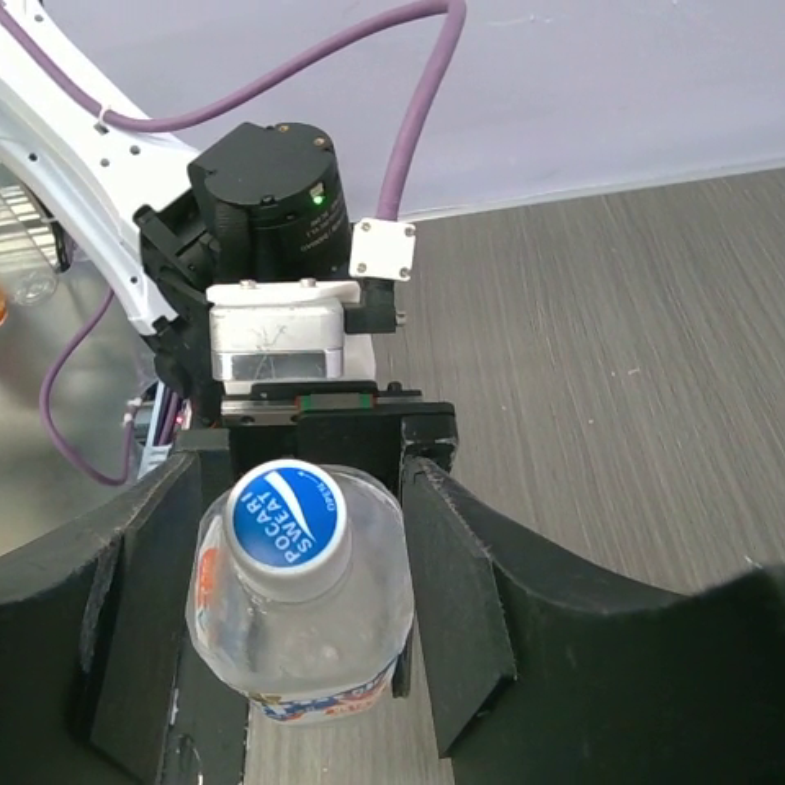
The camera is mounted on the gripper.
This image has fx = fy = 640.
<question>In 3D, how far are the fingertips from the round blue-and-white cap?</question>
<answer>About 9 millimetres.</answer>
